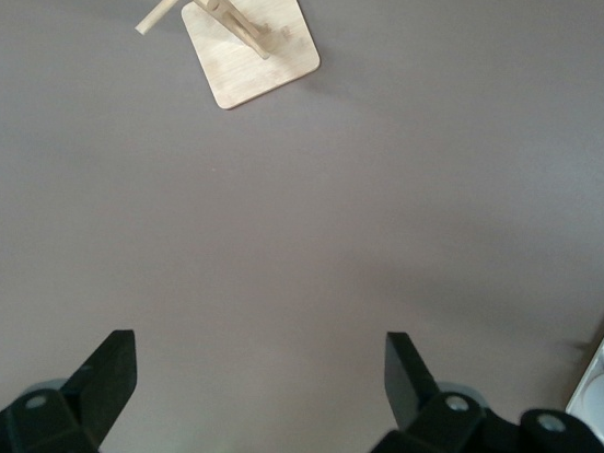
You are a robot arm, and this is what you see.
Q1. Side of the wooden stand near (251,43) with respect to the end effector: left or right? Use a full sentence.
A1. The wooden stand near (251,43) is positioned to the gripper's left.

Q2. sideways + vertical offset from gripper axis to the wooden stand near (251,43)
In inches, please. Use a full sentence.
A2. To center the wooden stand near (251,43) on the tool axis, the gripper moves 1.3 inches to the left and 8.2 inches up.

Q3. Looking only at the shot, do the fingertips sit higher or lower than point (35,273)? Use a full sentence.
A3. In the shot, the fingertips appear lower than point (35,273).

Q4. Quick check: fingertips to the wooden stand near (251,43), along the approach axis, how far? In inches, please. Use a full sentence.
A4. Counting only the direction the gripper points, the wooden stand near (251,43) is ahead of the jaw tips by 13.7 inches.

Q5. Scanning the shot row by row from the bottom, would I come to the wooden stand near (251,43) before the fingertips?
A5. No.

